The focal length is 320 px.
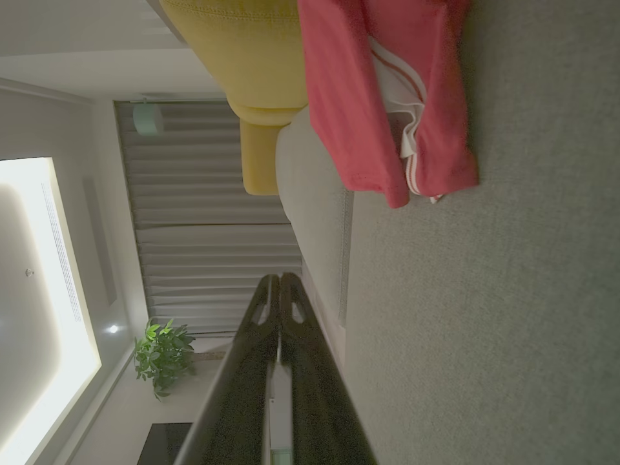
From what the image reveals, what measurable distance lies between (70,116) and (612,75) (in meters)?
3.88

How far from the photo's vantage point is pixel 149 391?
324.1cm

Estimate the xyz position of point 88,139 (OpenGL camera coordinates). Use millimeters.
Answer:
(-2367, 1010, -3247)

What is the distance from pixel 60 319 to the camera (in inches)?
97.25

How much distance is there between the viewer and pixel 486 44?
7.03 inches

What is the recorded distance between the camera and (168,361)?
11.037ft

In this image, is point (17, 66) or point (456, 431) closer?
point (456, 431)

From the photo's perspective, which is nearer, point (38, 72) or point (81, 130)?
point (38, 72)

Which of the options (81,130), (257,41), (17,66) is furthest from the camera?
(81,130)

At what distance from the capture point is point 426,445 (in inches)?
8.84

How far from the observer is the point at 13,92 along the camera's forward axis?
2245mm

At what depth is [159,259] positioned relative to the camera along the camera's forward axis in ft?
12.82

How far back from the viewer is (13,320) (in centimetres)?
202.6

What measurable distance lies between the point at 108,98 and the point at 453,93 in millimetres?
3989

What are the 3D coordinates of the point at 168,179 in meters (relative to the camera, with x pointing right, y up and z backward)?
(-1.687, 0.633, -3.718)

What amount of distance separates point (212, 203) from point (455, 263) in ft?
12.80

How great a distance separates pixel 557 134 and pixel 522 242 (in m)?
0.05

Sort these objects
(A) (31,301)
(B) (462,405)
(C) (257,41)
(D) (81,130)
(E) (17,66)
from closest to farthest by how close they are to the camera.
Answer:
(B) (462,405) → (C) (257,41) → (E) (17,66) → (A) (31,301) → (D) (81,130)

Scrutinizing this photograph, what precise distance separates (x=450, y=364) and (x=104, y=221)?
4.17 metres

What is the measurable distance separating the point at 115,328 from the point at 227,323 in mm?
1407

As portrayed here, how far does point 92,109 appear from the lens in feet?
10.76

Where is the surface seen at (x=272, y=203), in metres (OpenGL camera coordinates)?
(-0.464, 0.353, -3.960)

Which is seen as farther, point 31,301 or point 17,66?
point 31,301
